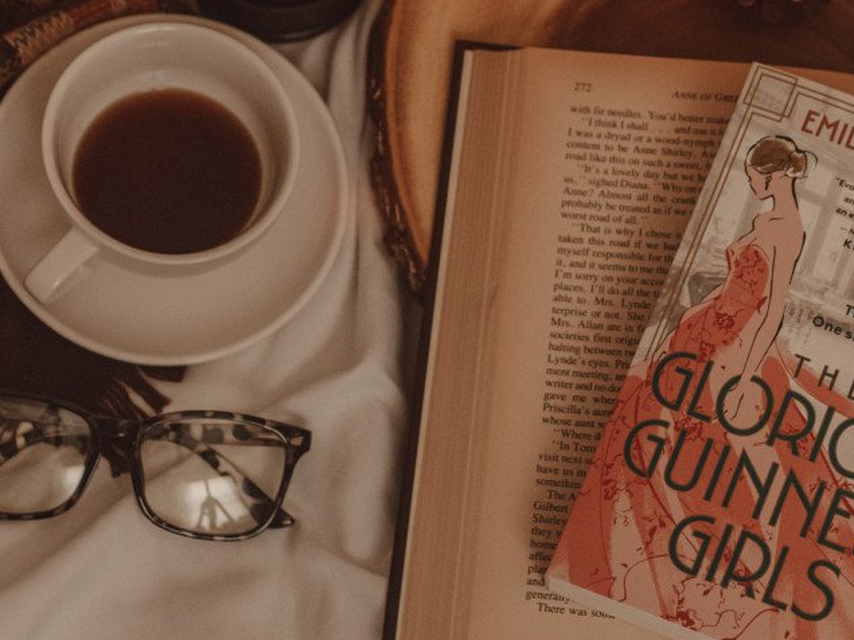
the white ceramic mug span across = 3.5 in
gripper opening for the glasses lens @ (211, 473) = 2.0 in
